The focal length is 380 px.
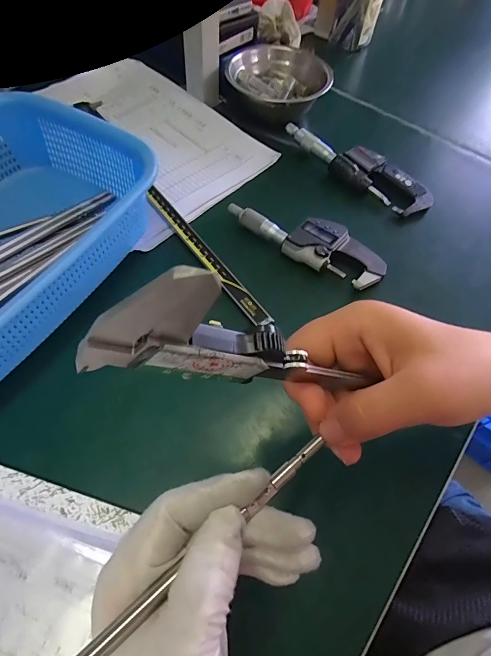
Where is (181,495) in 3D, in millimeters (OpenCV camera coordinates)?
(-28, 73, 164)

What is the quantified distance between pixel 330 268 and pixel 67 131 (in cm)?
28.2

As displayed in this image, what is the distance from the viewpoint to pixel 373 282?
0.346 metres

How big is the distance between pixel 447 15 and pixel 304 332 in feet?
5.134

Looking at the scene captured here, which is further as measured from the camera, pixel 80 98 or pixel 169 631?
pixel 80 98

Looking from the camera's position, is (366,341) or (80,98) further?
(80,98)

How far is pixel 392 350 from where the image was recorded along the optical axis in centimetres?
17.2

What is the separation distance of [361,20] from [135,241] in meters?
0.487

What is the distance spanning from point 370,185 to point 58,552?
1.386 ft

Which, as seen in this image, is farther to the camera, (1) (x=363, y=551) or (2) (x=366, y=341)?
(1) (x=363, y=551)

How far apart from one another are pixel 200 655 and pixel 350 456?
10.0 cm

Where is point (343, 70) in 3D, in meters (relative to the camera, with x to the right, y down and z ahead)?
(0.162, -0.426, 0.620)

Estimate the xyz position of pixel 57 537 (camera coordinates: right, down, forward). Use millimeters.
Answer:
(-115, 128, 229)

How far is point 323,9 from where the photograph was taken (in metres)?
0.574

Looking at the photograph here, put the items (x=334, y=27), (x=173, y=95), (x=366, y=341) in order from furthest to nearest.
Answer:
(x=334, y=27) > (x=173, y=95) > (x=366, y=341)

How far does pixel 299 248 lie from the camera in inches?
13.77

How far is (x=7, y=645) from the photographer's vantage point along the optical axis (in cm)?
19.5

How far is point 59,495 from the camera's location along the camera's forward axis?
254 millimetres

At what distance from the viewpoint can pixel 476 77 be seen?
4.316ft

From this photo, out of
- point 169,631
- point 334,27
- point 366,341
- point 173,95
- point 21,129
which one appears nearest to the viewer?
point 169,631

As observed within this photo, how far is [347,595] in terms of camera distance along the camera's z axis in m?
0.238

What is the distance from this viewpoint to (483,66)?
128.0 centimetres

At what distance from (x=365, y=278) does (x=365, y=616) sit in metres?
0.253
